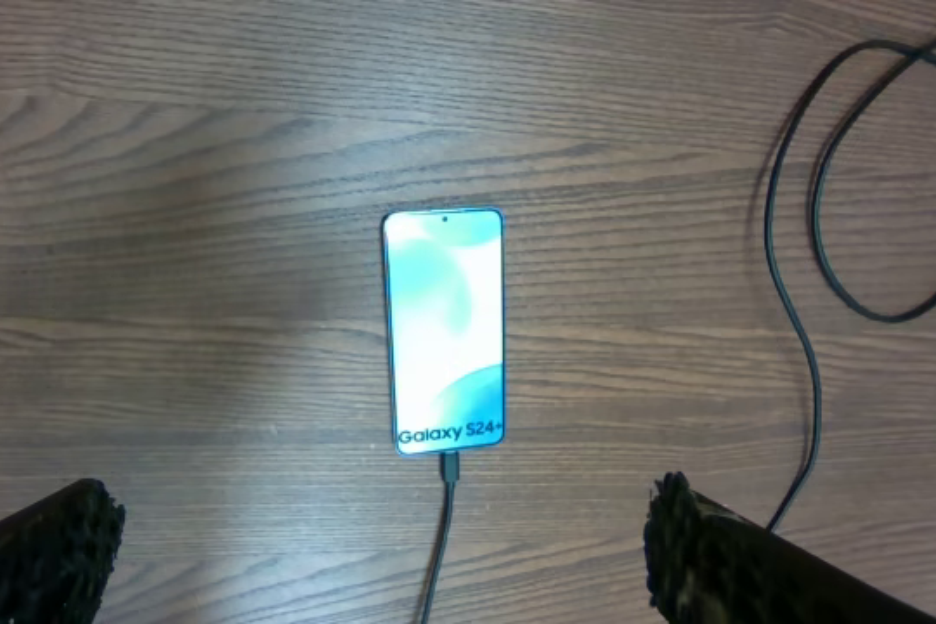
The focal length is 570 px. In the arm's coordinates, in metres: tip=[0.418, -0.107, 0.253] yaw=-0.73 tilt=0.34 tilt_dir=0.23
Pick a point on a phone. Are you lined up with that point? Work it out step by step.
Phone: at (444, 243)
Spot straight below the gripper: (304, 291)
Gap right in the picture ≈ 0.085 m
Gap up in the picture ≈ 0.030 m
Picture right, in the arm's axes = (cos(yaw), sin(yaw)) = (cos(-0.73), sin(-0.73)) = (0.745, -0.667)
Picture up, in the arm's axes = (-sin(yaw), cos(yaw)) = (0.667, 0.745)
Move = gap right × picture right + gap up × picture up = 0.085 × (0.745, -0.667) + 0.030 × (0.667, 0.745) = (0.083, -0.034) m
Goal = tip + move = (0.418, -0.107) + (0.083, -0.034) = (0.501, -0.141) m
Distance to move = √(0.083² + (-0.034)²) = 0.090 m
Lined up (within 0.02 m)? 0.090 ≥ 0.02, so no
